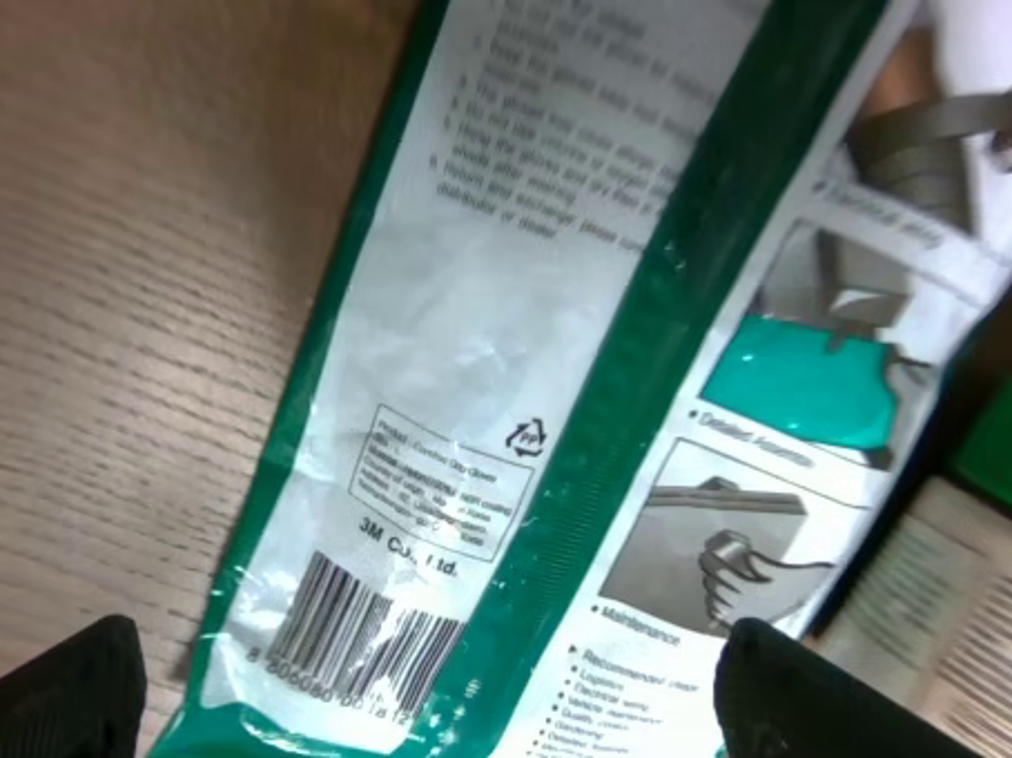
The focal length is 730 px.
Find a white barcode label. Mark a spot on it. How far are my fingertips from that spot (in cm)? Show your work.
Where the fingertips would meet: at (417, 658), depth ≈ 9.5 cm
White barcode label: at (362, 645), depth ≈ 16.0 cm
Forward = object depth - fingertip depth = 16.0 - 9.5 = 6.5 cm
Right of the fingertips ≈ -1.3 cm
Down from the fingertips ≈ 2.0 cm
Total distance = √(forward² + right² + down²) = √(6.5² + (-1.3)² + 2.0²) = 6.9 cm
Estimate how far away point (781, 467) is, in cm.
15.0
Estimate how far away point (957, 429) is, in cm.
16.6
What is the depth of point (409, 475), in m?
0.147
